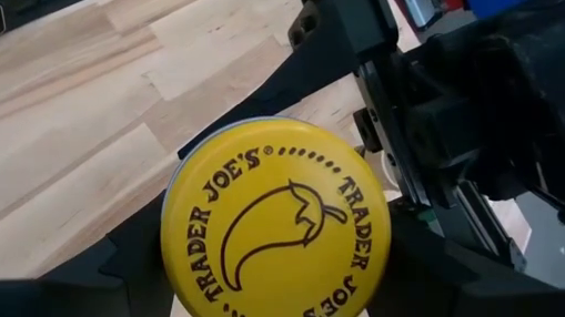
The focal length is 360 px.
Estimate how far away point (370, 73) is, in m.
0.14
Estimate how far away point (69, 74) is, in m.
0.36
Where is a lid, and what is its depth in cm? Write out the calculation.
Location: (275, 223)
Edges: (161, 229), (390, 229)
Span in pixels = 390 - 161 = 229 px
Actual span: about 4.7 cm
Depth = focal length * actual span / span in pixels = 360 * 4.7 / 229 = 7.4 cm
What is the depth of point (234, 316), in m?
0.07
